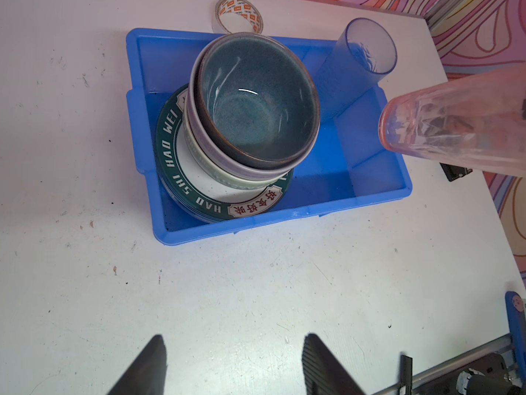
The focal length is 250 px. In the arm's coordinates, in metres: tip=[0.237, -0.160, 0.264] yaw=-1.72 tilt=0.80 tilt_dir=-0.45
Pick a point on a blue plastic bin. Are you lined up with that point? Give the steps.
Blue plastic bin: at (319, 183)
Where the gripper would land, going straight down: (176, 306)
Offset right in the image ≈ 0.230 m
Offset up in the image ≈ 0.180 m
Image right, in the arm's axes = (cos(yaw), sin(yaw)) = (cos(-1.72), sin(-1.72)) = (-0.149, -0.989)
Image up, in the arm's axes = (-sin(yaw), cos(yaw)) = (0.989, -0.149)
Move = offset right × image right + offset up × image up = 0.230 × (-0.149, -0.989) + 0.180 × (0.989, -0.149) = (0.144, -0.254) m
New position = tip + move = (0.237, -0.160) + (0.144, -0.254) = (0.381, -0.414) m
Distance to move = √(0.144² + (-0.254)²) = 0.292 m
Lined up (within 0.02 m)? 0.292 ≥ 0.02, so no
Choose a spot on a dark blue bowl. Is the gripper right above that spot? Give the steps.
Dark blue bowl: at (257, 102)
Where the gripper would land, going straight down: (176, 306)
Offset right in the image ≈ 0.082 m
Offset up in the image ≈ 0.240 m
Image right, in the arm's axes = (cos(yaw), sin(yaw)) = (cos(-1.72), sin(-1.72)) = (-0.149, -0.989)
Image up, in the arm's axes = (-sin(yaw), cos(yaw)) = (0.989, -0.149)
Move = offset right × image right + offset up × image up = 0.082 × (-0.149, -0.989) + 0.240 × (0.989, -0.149) = (0.225, -0.117) m
New position = tip + move = (0.237, -0.160) + (0.225, -0.117) = (0.462, -0.277) m
Distance to move = √(0.225² + (-0.117)²) = 0.254 m
Lined up (within 0.02 m)? 0.254 ≥ 0.02, so no
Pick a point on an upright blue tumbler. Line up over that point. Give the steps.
Upright blue tumbler: at (354, 64)
Where the gripper would land, going straight down: (176, 306)
Offset right in the image ≈ 0.198 m
Offset up in the image ≈ 0.280 m
Image right, in the arm's axes = (cos(yaw), sin(yaw)) = (cos(-1.72), sin(-1.72)) = (-0.149, -0.989)
Image up, in the arm's axes = (-sin(yaw), cos(yaw)) = (0.989, -0.149)
Move = offset right × image right + offset up × image up = 0.198 × (-0.149, -0.989) + 0.280 × (0.989, -0.149) = (0.247, -0.238) m
New position = tip + move = (0.237, -0.160) + (0.247, -0.238) = (0.484, -0.398) m
Distance to move = √(0.247² + (-0.238)²) = 0.343 m
Lined up to begin with (within 0.02 m)? 0.343 ≥ 0.02, so no
